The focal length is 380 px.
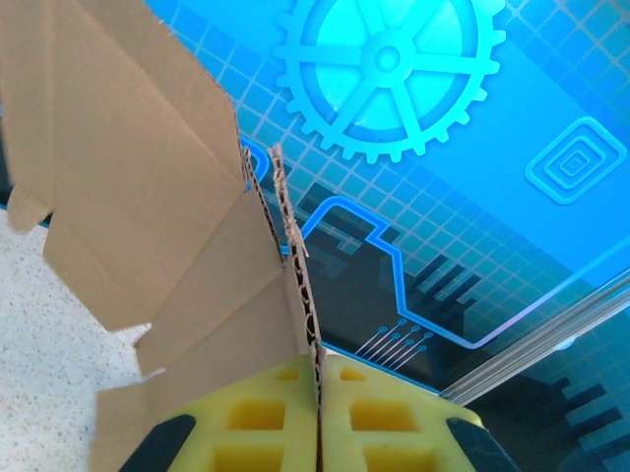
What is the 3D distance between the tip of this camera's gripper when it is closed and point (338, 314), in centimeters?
67.8

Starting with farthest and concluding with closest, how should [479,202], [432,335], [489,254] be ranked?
[432,335]
[489,254]
[479,202]

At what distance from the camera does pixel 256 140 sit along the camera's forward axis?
55.0 centimetres

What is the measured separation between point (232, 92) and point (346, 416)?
1.681 feet

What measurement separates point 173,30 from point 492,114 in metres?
0.432

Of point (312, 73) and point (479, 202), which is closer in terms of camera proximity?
point (312, 73)

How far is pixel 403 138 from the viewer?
0.550 meters

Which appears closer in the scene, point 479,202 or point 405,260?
point 479,202

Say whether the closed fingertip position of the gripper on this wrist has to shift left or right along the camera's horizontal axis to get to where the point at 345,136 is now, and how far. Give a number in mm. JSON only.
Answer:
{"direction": "right", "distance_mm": 42}

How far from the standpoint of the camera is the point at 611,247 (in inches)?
25.99

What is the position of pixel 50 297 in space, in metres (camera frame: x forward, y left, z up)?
(0.529, 0.369, -0.087)

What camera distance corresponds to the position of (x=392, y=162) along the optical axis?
0.571m

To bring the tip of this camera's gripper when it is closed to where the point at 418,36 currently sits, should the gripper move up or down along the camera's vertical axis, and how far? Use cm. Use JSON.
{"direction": "up", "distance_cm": 28.1}

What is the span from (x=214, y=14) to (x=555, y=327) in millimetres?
810

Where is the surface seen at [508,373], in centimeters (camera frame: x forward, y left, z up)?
(81.2, -41.3, -29.4)

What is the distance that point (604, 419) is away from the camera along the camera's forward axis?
2.111 ft

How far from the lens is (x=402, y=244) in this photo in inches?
25.96

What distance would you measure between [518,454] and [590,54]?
70.2 centimetres

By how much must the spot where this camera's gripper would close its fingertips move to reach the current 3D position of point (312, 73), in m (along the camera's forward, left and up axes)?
(0.404, 0.004, 0.246)

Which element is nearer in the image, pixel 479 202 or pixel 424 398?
pixel 424 398

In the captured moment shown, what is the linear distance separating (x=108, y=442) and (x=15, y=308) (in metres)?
0.216

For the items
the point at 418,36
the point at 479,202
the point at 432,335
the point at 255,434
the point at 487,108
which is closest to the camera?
the point at 255,434

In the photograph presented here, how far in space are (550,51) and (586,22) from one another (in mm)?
45

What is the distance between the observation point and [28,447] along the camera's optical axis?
16.04 inches

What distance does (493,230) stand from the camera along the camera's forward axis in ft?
2.106

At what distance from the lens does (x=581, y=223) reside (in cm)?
63.3

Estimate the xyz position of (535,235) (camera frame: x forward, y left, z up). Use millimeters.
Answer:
(648, -376, 0)
